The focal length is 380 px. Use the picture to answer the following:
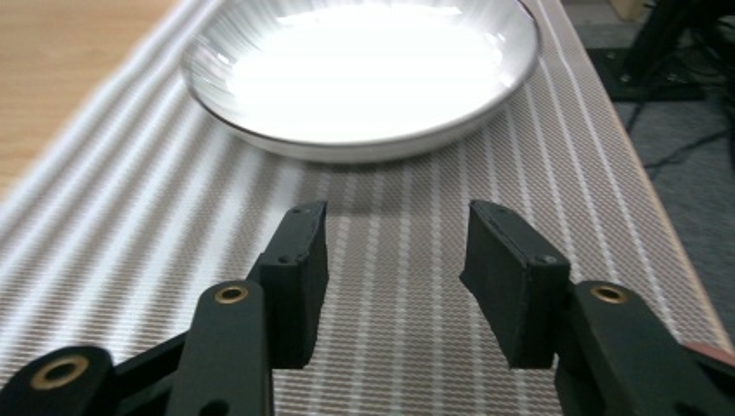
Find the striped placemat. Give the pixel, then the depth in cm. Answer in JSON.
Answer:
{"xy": [408, 260], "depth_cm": 14.7}

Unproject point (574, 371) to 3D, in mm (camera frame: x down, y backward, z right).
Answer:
(30, -68, 38)

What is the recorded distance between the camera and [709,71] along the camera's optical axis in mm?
1199

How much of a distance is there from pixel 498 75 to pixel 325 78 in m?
0.097

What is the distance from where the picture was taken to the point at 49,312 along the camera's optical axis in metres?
0.145

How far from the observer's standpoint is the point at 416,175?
174 millimetres

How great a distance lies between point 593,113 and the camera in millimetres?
191

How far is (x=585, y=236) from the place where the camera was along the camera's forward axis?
0.148 metres

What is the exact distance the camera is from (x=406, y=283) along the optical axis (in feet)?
0.463

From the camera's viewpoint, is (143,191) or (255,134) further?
(143,191)

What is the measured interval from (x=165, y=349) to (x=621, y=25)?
1.911m

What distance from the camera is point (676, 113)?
114.1cm

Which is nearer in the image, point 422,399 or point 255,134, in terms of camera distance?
point 422,399

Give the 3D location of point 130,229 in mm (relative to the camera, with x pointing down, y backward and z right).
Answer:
(10, -168, -105)

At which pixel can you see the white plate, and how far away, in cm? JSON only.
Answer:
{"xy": [364, 70], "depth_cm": 22.7}

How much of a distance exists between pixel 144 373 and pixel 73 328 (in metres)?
0.108

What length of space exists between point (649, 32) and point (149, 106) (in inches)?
57.24

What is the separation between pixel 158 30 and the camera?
0.290m

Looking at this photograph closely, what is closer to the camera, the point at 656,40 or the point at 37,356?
the point at 37,356
